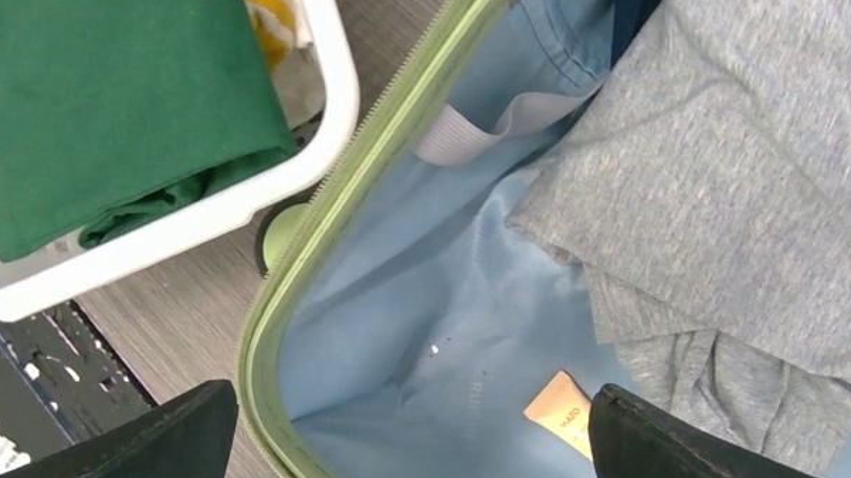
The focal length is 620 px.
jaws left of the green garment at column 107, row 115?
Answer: No
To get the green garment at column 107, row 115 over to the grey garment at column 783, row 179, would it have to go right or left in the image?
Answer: Right
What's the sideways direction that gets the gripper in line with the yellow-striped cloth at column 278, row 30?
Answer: Left
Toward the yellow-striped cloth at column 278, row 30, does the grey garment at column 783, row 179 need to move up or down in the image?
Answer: Up
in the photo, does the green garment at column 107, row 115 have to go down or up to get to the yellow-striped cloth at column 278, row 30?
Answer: Up
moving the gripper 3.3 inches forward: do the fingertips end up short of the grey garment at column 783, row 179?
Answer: Yes
